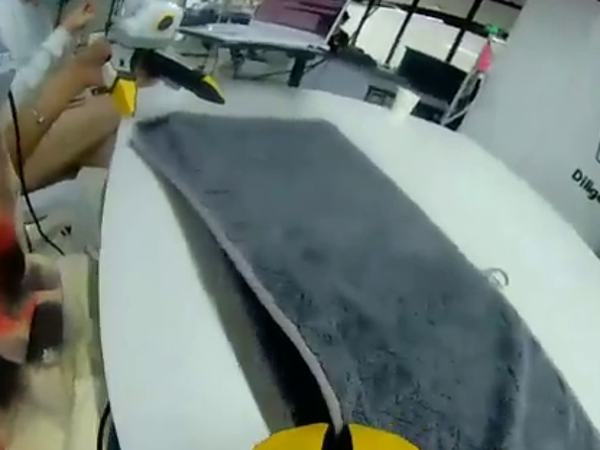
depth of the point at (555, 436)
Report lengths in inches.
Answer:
5.3 inches.
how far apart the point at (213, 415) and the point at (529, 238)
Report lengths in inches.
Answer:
22.9 inches.
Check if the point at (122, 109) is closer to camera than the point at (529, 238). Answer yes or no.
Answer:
Yes.
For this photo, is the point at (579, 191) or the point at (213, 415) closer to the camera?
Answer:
The point at (213, 415).
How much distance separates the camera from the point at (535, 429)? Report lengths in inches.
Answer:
5.5 inches.
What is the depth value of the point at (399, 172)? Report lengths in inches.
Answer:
17.4 inches.
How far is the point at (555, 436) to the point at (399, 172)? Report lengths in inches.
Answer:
15.6 inches.
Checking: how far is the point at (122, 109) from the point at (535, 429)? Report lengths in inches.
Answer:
18.1 inches.
